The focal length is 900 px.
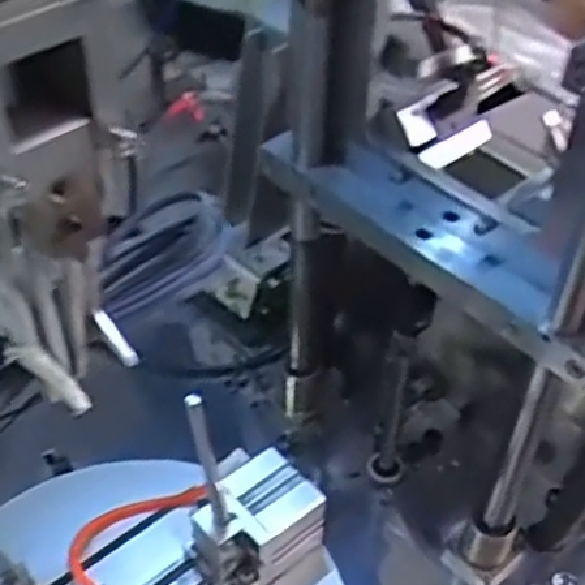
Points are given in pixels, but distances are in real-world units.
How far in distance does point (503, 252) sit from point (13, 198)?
0.982ft

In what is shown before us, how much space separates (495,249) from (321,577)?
0.737 ft

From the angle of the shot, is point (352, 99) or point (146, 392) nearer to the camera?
point (352, 99)

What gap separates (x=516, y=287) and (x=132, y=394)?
0.335m

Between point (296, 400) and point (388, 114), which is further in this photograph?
point (296, 400)

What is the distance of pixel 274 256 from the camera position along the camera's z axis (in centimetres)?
69.5

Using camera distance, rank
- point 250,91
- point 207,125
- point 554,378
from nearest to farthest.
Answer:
1. point 554,378
2. point 250,91
3. point 207,125

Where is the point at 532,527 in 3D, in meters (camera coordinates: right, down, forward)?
(0.171, 0.167, 0.625)

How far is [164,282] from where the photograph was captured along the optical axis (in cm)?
36.2

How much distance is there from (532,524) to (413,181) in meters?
0.277

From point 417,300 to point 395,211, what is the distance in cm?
5.3

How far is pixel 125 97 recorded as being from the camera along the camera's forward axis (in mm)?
974

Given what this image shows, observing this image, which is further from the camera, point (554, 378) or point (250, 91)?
point (250, 91)

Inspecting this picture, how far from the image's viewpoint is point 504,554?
1.899 ft

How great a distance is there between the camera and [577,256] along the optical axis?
427 millimetres

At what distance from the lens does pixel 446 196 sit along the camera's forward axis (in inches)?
19.83

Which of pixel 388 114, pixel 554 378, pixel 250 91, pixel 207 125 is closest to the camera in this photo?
pixel 554 378

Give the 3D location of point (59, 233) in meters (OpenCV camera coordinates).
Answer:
(-0.069, -0.017, 0.273)

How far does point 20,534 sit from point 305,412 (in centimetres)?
22.7

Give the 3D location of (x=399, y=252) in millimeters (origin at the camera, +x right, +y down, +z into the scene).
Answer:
(60, -22, 511)

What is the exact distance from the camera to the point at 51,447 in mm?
663

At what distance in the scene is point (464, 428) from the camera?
69.8 cm

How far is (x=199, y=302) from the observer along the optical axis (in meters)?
0.763
